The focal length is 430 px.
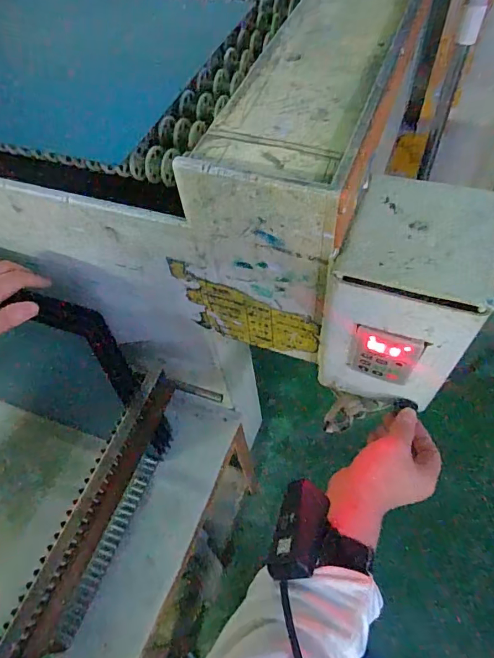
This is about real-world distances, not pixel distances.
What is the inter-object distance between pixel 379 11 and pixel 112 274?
43.1 centimetres

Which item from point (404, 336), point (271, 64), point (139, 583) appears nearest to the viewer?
point (404, 336)

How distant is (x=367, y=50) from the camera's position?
1.436ft

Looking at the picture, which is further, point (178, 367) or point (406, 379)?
point (178, 367)

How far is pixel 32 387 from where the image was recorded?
89.1 centimetres

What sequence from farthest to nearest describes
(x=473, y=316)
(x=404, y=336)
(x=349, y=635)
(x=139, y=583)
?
(x=139, y=583)
(x=404, y=336)
(x=473, y=316)
(x=349, y=635)

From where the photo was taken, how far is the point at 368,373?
1.488 feet

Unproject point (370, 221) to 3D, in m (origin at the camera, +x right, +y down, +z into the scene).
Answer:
(0.110, -0.096, 0.380)

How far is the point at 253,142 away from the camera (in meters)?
0.371

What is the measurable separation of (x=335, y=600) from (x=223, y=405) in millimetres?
538

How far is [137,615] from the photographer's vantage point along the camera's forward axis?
0.663 metres

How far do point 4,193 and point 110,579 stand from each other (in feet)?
1.951

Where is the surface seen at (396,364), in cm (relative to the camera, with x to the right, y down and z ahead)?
(14.5, 3.4, 41.5)

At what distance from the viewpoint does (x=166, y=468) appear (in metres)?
0.781

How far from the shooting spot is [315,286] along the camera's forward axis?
0.403 m

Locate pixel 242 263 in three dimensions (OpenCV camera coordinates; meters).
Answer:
(-0.005, -0.065, 0.421)

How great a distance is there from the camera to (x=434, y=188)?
1.273 ft

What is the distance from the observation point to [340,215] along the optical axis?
1.066 ft

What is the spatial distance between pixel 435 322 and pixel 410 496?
0.601 ft

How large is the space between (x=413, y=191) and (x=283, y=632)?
367mm

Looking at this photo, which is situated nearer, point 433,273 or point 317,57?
point 433,273

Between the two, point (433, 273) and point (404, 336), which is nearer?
point (433, 273)

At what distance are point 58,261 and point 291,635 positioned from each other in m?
0.484
